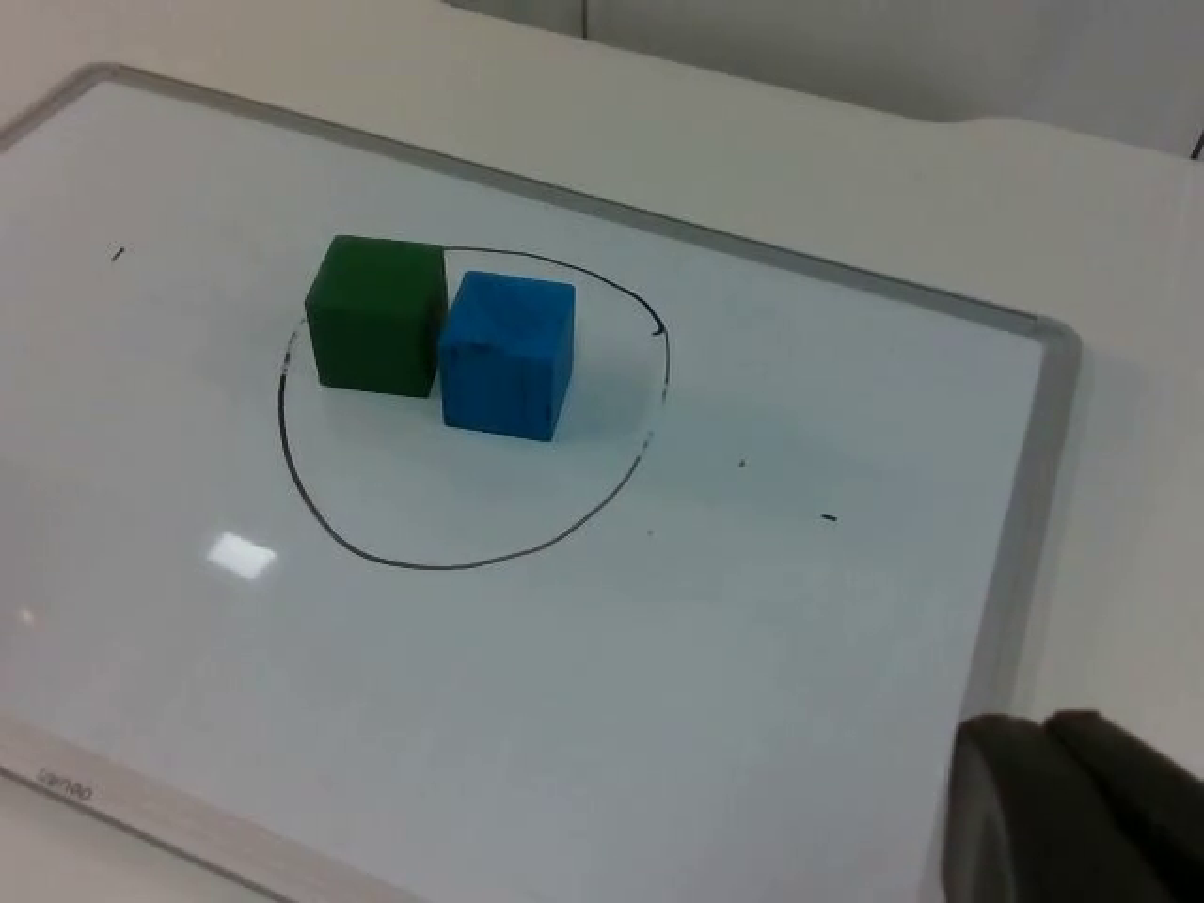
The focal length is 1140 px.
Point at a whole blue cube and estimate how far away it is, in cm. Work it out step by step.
Pixel: (508, 330)
Edge pixels: (494, 431), (516, 277)
Apparent size = sqrt((516 - 494)**2 + (431 - 277)**2) = 156 px
Physical size ~ 6.7 cm
Depth = focal length * physical size / apparent size = 1140 * 6.7 / 156 = 49.0 cm
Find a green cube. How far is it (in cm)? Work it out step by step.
Pixel: (379, 296)
Edge pixels: (366, 390), (383, 241)
Apparent size = sqrt((383 - 366)**2 + (390 - 241)**2) = 150 px
Physical size ~ 6.6 cm
Depth = focal length * physical size / apparent size = 1140 * 6.6 / 150 = 50.2 cm
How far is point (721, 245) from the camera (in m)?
0.601
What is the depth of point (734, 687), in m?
0.423
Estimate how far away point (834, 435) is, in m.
0.512
